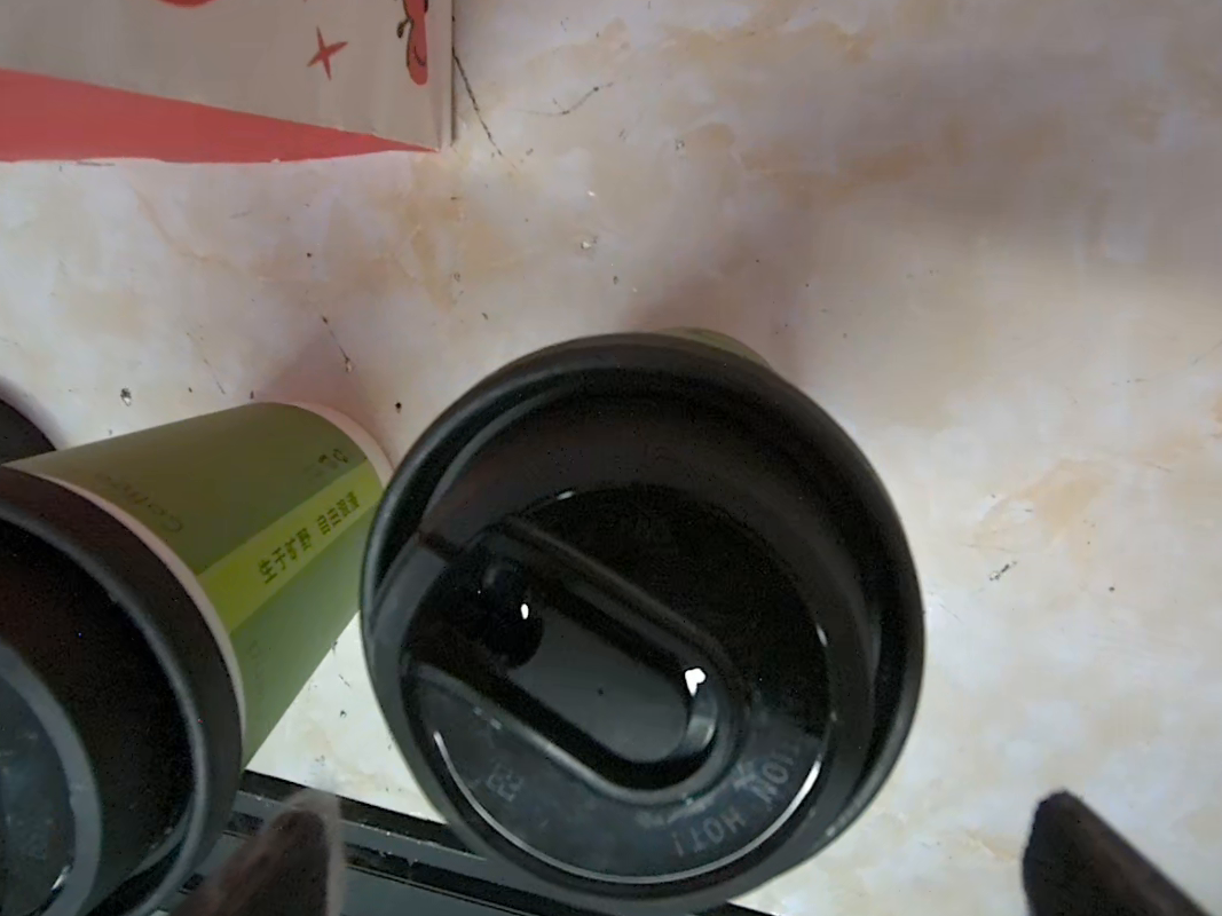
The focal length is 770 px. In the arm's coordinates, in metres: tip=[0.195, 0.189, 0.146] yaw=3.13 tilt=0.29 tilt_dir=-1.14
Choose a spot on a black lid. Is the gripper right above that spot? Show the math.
Black lid: pixel (641, 595)
Spot straight below the gripper: (680, 761)
Offset right in the image ≈ -0.005 m
Offset up in the image ≈ 0.024 m
Image right, in the arm's axes = (cos(yaw), sin(yaw)) = (cos(3.13), sin(3.13)) = (-1.000, 0.012)
Image up, in the arm's axes = (-sin(yaw), cos(yaw)) = (-0.012, -1.000)
Move = offset right · image right + offset up · image up = -0.005 · (-1.000, 0.012) + 0.024 · (-0.012, -1.000) = (0.005, -0.024) m
Target = tip + move = (0.195, 0.189) + (0.005, -0.024) = (0.200, 0.165) m
Distance to move = √(0.005² + (-0.024)²) = 0.025 m
Lined up (within 0.02 m)? 0.025 ≥ 0.02, so no
